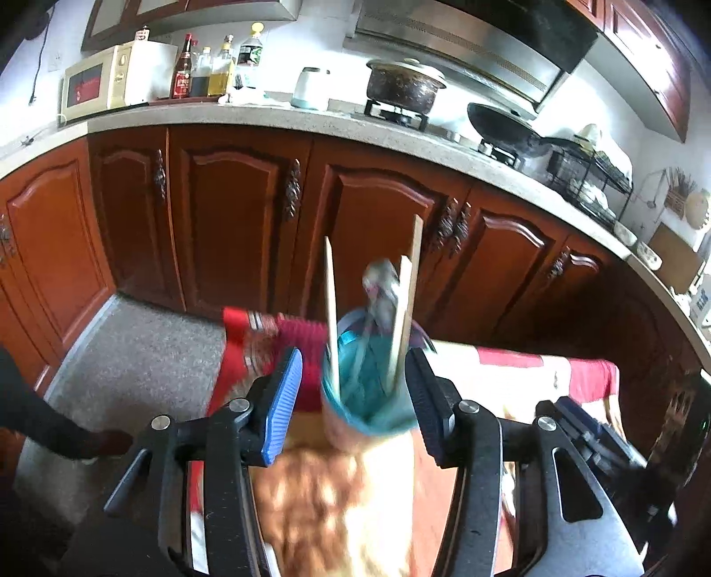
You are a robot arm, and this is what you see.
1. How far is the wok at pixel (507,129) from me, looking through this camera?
About 65.1 centimetres.
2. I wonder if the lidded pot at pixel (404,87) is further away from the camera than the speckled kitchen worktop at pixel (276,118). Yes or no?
yes
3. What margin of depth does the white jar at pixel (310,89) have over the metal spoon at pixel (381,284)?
The gap is 33.5 centimetres.
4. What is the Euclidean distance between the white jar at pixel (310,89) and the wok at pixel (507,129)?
The distance is about 60.6 centimetres.
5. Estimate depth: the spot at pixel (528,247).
Its depth is about 70.2 centimetres.
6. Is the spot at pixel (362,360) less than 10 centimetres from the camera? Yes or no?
no
